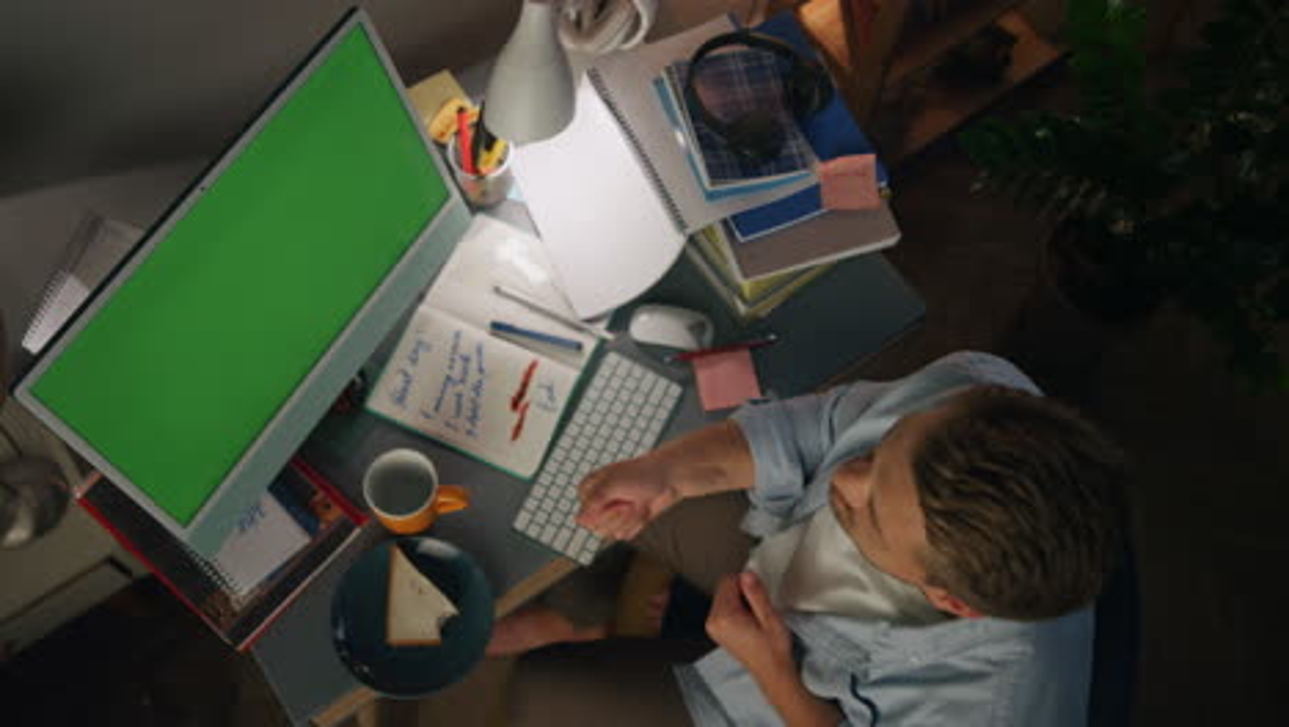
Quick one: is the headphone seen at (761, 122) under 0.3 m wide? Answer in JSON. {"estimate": true}
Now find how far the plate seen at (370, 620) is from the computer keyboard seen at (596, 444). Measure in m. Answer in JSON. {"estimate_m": 0.34}
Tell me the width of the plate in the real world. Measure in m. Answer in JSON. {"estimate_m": 0.18}
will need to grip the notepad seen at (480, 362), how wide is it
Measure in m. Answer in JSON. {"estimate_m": 0.28}
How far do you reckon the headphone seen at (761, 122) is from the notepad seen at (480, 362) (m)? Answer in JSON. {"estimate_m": 0.44}
